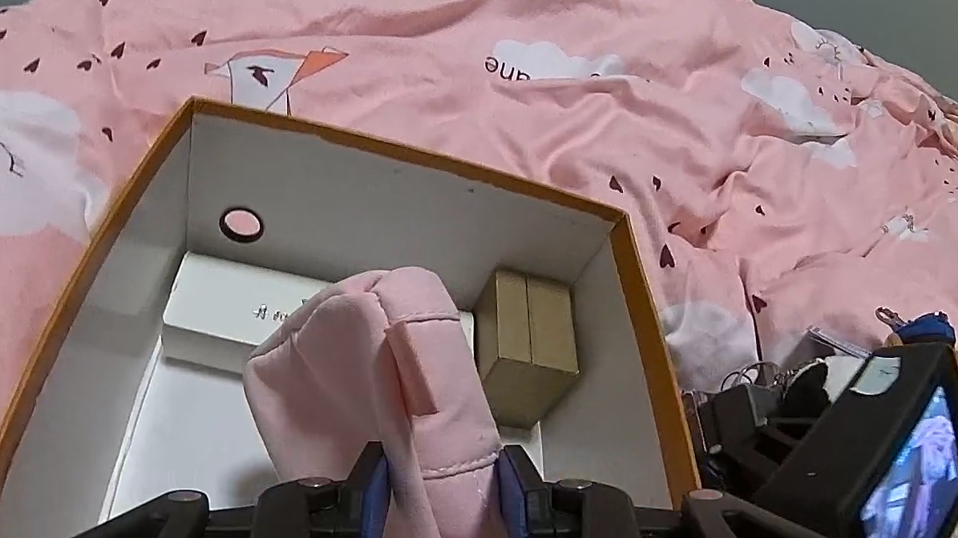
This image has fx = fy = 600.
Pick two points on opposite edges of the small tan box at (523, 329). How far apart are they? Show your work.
Actual size ≈ 8.0 cm
Endpoints: (518, 272), (533, 424)
Apparent size = √((533 - 518)² + (424 - 272)²) = 153 px
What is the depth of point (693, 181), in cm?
44.3
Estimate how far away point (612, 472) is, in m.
0.24
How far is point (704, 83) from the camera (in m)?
0.55
